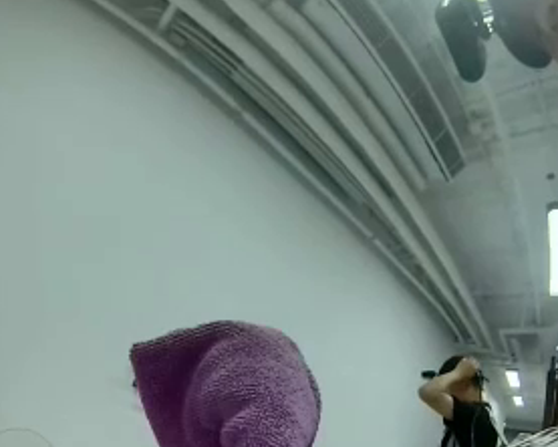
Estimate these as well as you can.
The Euclidean distance from the spot at (353,190) to the cloth at (238,399) measures 210 cm.
Taking depth into account, the spot at (180,296) and the spot at (35,184) are 73 cm apart.
The distance of the spot at (472,232) from the spot at (109,260) is about 263 cm.
The estimated distance from the spot at (303,254) to the spot at (377,427) is 156 cm.
The front-to-back separation from the cloth at (238,399) back to the spot at (353,190) is 202 cm.
